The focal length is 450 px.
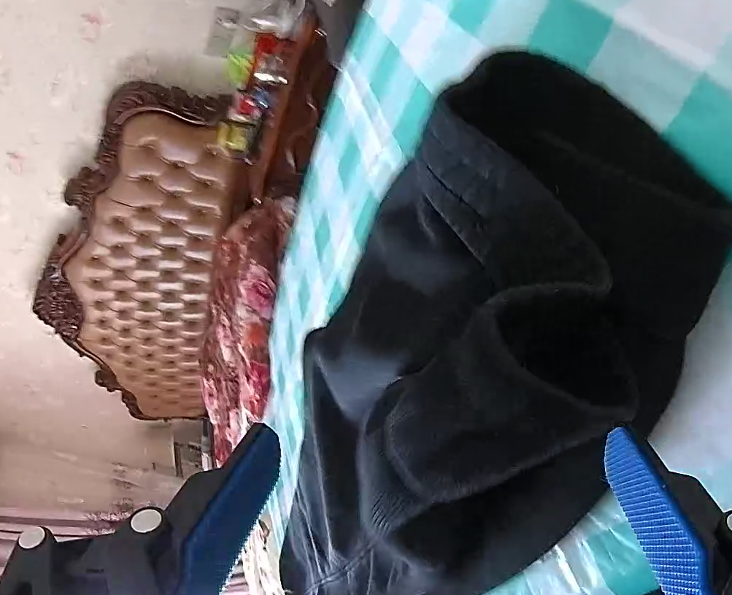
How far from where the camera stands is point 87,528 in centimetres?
238.8

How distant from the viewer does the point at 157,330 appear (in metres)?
2.118

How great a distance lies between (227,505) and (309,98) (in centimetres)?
115.1

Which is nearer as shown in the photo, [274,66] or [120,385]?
[274,66]

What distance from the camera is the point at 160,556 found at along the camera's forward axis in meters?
0.069

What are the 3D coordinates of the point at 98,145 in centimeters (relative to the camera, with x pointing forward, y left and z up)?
(141.1, 103.5, 56.5)

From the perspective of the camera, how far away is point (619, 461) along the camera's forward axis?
0.093 m

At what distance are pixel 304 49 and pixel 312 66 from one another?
0.168 feet

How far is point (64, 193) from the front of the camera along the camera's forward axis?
144.8 centimetres

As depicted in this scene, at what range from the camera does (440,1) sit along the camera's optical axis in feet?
0.928

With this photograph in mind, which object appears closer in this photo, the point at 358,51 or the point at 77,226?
the point at 358,51

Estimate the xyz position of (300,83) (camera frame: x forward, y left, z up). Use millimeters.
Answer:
(1049, 184, 541)

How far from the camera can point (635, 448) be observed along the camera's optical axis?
8.6cm

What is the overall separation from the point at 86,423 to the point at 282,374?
2.668 m

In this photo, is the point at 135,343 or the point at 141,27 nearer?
the point at 141,27

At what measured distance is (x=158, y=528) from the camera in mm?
72

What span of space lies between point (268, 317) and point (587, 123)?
124.1 centimetres
